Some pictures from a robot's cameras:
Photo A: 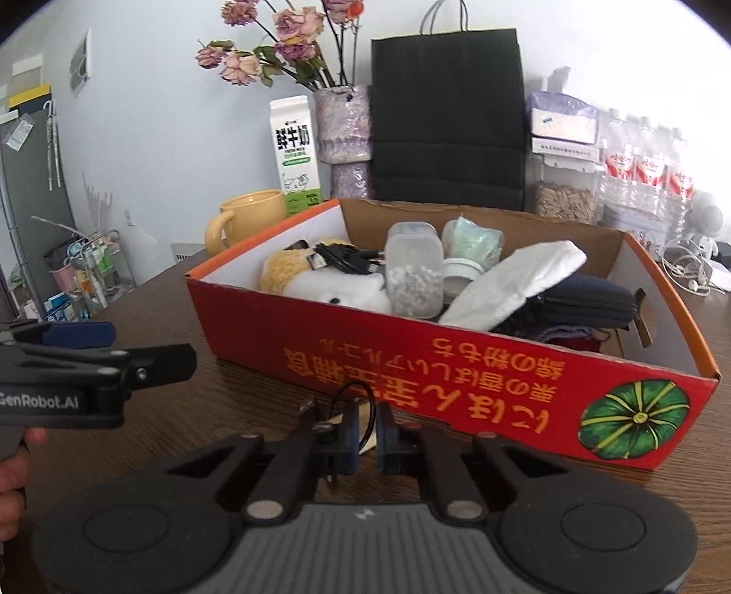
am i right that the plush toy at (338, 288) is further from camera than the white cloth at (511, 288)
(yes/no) yes
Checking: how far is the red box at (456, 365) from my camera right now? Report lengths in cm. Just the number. 15.0
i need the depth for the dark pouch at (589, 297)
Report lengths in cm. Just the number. 15.5
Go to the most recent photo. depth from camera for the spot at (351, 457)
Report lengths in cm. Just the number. 9.0
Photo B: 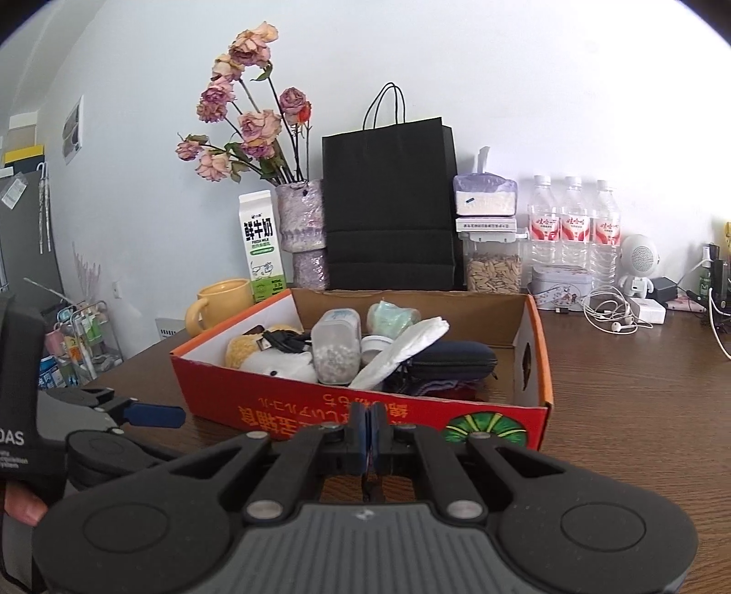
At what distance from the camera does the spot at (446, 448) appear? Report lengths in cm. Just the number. 8.2
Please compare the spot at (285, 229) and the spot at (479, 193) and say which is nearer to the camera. spot at (479, 193)
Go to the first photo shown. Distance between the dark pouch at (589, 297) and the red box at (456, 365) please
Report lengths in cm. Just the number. 8.7
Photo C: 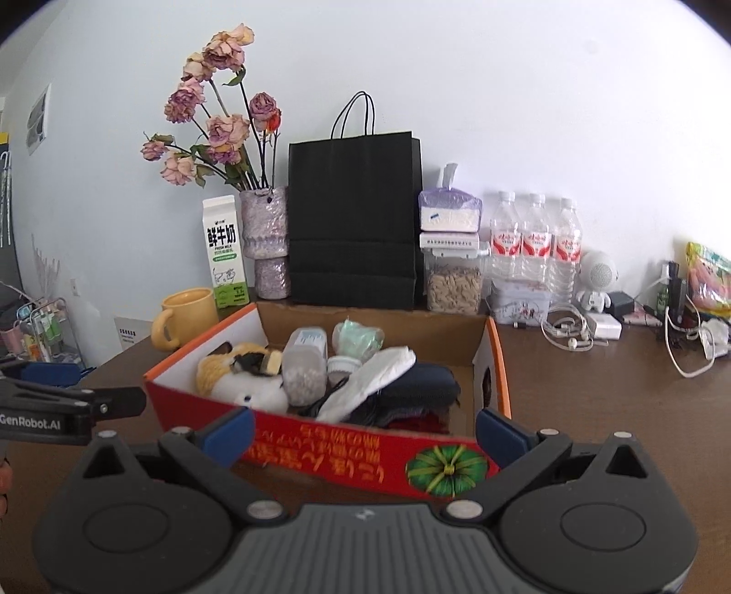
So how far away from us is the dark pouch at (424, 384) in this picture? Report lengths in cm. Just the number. 26.5
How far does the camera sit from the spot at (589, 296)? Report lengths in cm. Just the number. 56.6
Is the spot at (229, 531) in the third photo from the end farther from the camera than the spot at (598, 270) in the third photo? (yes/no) no
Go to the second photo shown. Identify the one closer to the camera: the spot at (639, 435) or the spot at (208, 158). spot at (639, 435)
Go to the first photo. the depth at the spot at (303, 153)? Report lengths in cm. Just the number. 54.2
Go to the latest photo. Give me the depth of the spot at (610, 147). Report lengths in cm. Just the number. 47.6
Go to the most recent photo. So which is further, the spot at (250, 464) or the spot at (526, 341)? spot at (526, 341)
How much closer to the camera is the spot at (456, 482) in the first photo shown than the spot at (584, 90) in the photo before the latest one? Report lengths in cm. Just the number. 36.1
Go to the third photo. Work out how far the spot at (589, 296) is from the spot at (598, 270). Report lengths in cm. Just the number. 5.9
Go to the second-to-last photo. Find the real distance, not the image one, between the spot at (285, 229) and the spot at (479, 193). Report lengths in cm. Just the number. 39.8
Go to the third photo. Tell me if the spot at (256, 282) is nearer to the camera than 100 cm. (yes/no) yes
